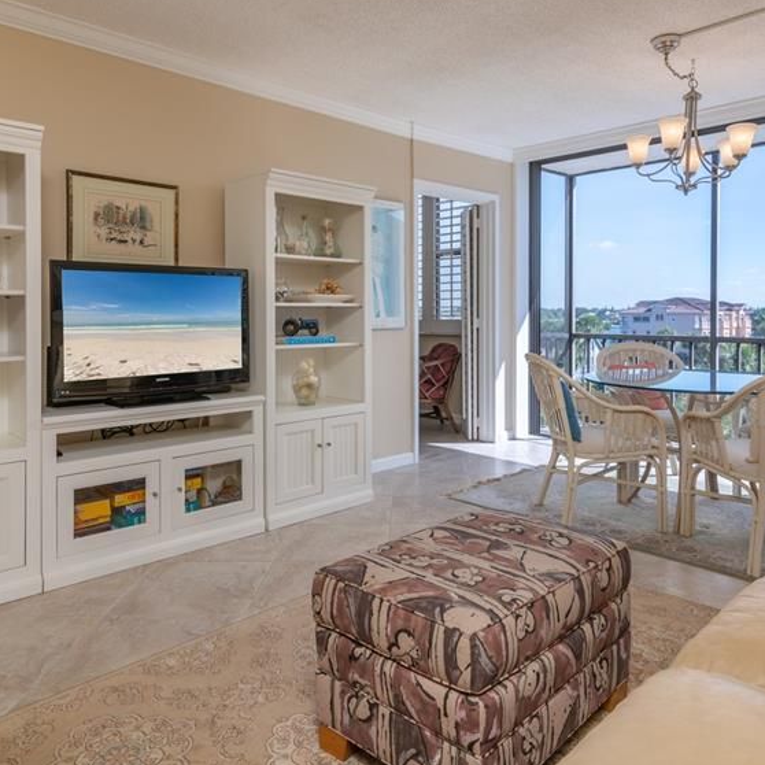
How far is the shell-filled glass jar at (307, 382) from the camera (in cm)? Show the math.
Opposite edges: (306, 358), (306, 406)
Physical size: about 29.3 cm
Size in the image = 406 - 358 = 48 px
Focal length: about 650 px
Distance from the camera = focal length * physical size / size in the image = 650 * 29.3 / 48 = 396.8 cm
